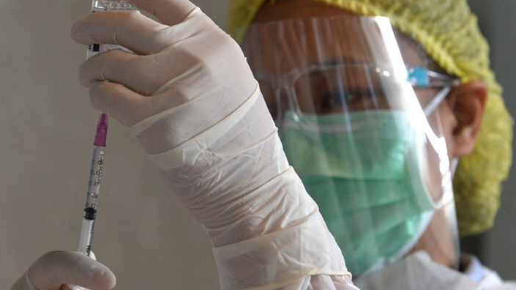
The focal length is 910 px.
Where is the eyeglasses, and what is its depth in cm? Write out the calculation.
Position in the image: (354, 88)
Edges: (260, 79), (458, 82)
Size in the image = √((458 - 260)² + (82 - 79)²) = 198 px
True size ≈ 17.3 cm
Depth = focal length × true size / size in the image = 910 × 17.3 / 198 = 79.5 cm
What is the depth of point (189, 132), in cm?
54.9
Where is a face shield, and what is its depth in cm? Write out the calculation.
Position in the image: (359, 127)
Edges: (308, 20), (411, 246)
Size in the image = √((411 - 308)² + (246 - 20)²) = 248 px
True size ≈ 21.6 cm
Depth = focal length × true size / size in the image = 910 × 21.6 / 248 = 79.3 cm
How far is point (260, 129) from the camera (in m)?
0.57
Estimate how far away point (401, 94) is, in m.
0.78
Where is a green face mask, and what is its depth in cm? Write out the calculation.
Position in the image: (362, 181)
Edges: (323, 115), (405, 253)
Size in the image = √((405 - 323)² + (253 - 115)²) = 161 px
True size ≈ 13.9 cm
Depth = focal length × true size / size in the image = 910 × 13.9 / 161 = 78.6 cm
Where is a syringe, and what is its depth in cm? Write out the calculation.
Position in the image: (94, 186)
Edges: (85, 253), (104, 114)
Size in the image = √((104 - 85)² + (253 - 114)²) = 140 px
True size ≈ 9.1 cm
Depth = focal length × true size / size in the image = 910 × 9.1 / 140 = 59.1 cm
